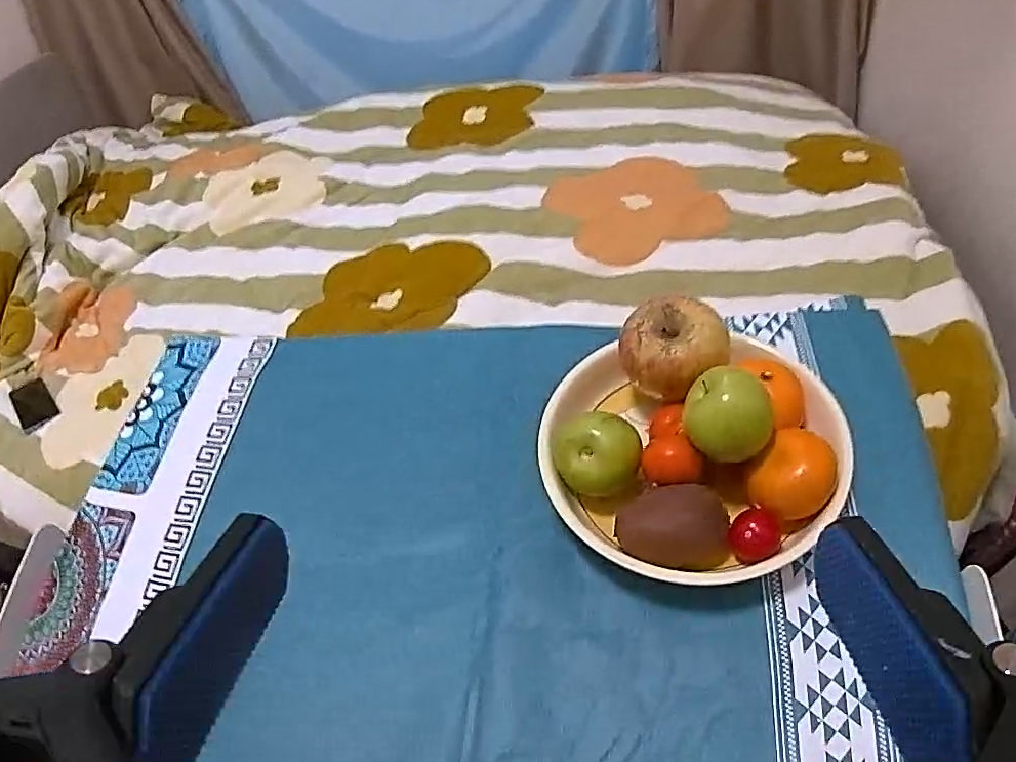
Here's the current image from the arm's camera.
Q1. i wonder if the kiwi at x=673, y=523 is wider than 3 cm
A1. yes

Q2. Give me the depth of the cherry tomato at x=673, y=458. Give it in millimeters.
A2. 352 mm

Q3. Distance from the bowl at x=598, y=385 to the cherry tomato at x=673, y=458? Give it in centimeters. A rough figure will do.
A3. 10 cm

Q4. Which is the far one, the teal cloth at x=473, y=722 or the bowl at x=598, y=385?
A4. the bowl

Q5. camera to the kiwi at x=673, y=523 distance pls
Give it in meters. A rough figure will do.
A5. 0.33 m

